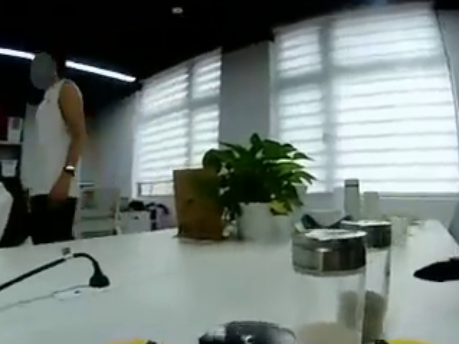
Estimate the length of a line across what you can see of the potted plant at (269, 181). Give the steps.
Real span ≈ 30.9 cm
Edge pixels: (220, 202), (305, 167)
Span in pixels = √((305 - 220)² + (202 - 167)²) = 92 px
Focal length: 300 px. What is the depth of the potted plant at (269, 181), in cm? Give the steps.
Distance from the camera = focal length · real span / span in pixels = 300 · 30.9 / 92 = 100.8 cm
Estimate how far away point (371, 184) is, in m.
2.35
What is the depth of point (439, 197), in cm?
203.9
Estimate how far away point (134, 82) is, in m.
3.96
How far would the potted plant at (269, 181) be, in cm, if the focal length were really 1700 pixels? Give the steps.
Distance from the camera = focal length · real span / span in pixels = 1700 · 30.9 / 92 = 571.0 cm
